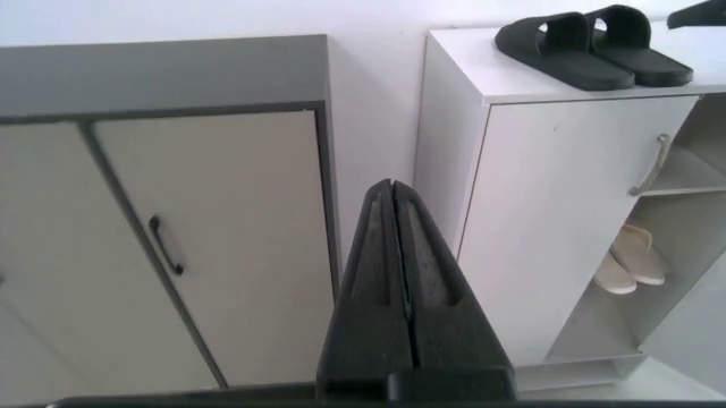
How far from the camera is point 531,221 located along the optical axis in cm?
50.3

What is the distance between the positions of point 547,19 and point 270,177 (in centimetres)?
38.7

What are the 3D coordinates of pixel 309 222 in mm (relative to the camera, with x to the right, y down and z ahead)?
(-65, 17, 465)

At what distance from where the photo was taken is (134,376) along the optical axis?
70.8 cm

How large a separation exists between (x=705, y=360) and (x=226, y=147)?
0.94m

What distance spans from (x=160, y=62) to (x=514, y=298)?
63.1 centimetres

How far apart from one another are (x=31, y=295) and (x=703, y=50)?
1.01 meters

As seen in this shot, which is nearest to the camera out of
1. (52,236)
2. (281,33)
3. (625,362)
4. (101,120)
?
(101,120)

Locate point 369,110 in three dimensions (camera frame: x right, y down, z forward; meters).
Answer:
(0.012, -0.175, 0.672)

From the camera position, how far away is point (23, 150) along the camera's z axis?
15.28 inches

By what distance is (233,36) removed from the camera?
56.8 centimetres

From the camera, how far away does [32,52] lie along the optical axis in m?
0.53

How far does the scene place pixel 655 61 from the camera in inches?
16.72

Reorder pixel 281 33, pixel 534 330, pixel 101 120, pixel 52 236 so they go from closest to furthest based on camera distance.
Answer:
pixel 101 120 < pixel 52 236 < pixel 281 33 < pixel 534 330

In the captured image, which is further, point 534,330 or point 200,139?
point 534,330

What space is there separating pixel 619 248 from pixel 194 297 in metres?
0.78

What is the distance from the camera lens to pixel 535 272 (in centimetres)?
58.5

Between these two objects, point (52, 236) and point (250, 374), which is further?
point (250, 374)

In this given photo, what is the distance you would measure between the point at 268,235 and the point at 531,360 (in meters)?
0.65

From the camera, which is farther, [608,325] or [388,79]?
[608,325]

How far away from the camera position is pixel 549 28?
465 mm

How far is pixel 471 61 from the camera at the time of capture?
46.9 cm

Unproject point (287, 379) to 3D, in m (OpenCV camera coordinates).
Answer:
(-0.148, 0.339, 0.746)
